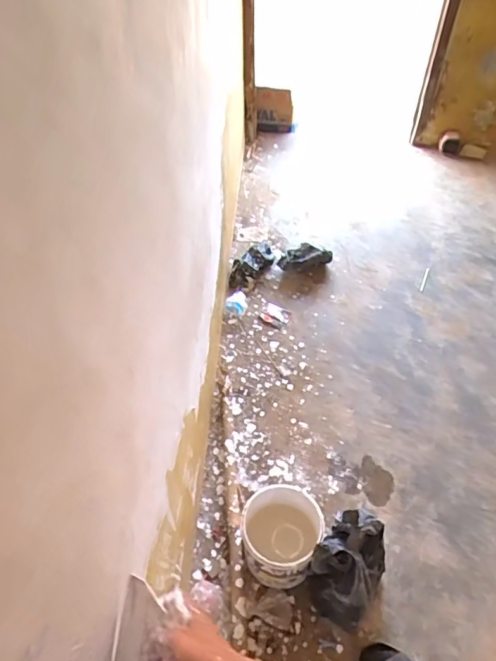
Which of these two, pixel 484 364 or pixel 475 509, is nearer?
pixel 475 509

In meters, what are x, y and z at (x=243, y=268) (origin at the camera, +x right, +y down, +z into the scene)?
(-0.017, -0.219, 1.729)

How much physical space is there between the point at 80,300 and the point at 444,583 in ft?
3.779

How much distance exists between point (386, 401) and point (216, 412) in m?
0.515

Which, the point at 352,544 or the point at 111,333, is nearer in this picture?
the point at 111,333

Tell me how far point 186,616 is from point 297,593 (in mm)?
715

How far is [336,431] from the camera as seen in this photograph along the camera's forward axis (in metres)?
1.424

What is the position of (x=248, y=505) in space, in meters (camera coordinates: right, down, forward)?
(0.002, 0.406, 1.136)

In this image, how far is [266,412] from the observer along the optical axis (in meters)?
1.461

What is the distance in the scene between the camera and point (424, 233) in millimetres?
1976

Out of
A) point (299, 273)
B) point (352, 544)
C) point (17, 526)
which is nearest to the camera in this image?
point (17, 526)

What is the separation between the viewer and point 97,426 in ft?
1.603

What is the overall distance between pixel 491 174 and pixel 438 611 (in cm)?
212.9

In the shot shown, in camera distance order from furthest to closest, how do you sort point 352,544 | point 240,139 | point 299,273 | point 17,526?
point 240,139 > point 299,273 > point 352,544 > point 17,526

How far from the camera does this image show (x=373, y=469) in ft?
4.355

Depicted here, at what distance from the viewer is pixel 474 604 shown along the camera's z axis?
1142 mm

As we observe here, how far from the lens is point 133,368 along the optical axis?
609 millimetres

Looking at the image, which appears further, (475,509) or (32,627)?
(475,509)

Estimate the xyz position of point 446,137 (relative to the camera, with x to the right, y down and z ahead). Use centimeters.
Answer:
(90.9, -88.6, 225.3)

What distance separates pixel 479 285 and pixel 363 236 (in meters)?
0.463

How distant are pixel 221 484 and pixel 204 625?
2.732 feet

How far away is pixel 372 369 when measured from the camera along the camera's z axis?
1555 mm

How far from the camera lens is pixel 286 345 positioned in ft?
5.292
